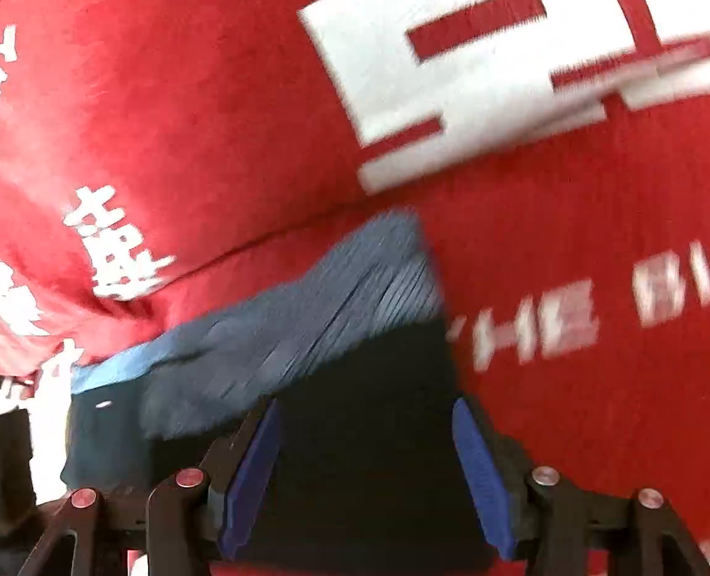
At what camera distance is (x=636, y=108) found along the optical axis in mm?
174

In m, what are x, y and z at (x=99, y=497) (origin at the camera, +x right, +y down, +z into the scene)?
(-0.062, 0.049, 0.065)

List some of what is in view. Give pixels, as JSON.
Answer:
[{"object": "pants", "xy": [363, 441]}]

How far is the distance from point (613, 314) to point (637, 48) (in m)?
0.143

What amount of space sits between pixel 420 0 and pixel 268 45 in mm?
83

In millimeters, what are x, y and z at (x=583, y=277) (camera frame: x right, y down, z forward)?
(111, -6, 163)

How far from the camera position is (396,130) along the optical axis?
0.199 meters

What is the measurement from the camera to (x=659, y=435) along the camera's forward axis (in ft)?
0.381

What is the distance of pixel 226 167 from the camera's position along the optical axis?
0.753ft

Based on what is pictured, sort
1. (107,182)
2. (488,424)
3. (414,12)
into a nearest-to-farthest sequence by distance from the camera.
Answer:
(488,424), (414,12), (107,182)

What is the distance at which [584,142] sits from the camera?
187 mm

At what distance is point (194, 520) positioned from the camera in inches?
2.57

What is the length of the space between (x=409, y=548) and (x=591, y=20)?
0.281m

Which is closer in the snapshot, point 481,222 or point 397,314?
point 397,314

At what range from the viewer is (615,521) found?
58 millimetres

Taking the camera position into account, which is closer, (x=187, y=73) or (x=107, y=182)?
(x=187, y=73)

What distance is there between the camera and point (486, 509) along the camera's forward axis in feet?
0.254

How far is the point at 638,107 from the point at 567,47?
0.256 ft
